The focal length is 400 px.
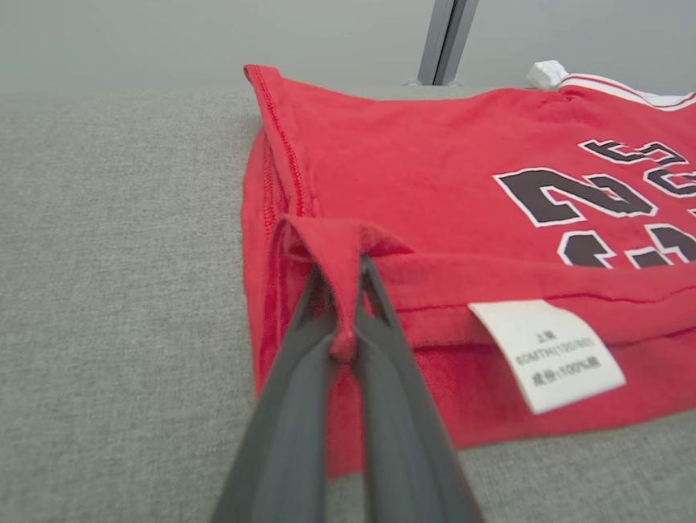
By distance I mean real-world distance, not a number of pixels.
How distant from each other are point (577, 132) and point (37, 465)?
0.322 meters

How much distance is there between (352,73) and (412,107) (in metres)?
0.365

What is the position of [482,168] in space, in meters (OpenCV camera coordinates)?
(0.076, -0.052, 0.221)

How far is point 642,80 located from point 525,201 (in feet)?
2.283

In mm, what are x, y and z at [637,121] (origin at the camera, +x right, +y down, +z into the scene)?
(213, -103, 280)

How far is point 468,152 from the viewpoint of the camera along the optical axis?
9.05 inches

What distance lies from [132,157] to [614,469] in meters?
0.252

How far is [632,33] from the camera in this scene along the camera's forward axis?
0.601 m

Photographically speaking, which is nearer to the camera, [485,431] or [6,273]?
[485,431]

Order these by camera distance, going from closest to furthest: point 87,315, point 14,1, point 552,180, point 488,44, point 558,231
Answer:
1. point 87,315
2. point 558,231
3. point 552,180
4. point 14,1
5. point 488,44

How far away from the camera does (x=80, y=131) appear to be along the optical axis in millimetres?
233

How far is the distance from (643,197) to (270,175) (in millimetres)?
204

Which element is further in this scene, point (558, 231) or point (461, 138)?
point (461, 138)

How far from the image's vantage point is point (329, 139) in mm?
219

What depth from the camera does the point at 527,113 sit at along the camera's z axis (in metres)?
0.276

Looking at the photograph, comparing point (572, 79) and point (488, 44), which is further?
point (488, 44)

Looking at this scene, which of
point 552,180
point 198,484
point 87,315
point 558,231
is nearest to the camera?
point 198,484

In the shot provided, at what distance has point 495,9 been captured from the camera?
548mm

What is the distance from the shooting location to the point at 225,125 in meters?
0.246

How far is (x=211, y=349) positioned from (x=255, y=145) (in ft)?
0.416

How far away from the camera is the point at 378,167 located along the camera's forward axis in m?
0.211

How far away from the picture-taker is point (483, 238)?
18.2cm

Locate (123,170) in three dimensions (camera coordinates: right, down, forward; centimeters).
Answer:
(-11.7, -4.7, 20.5)
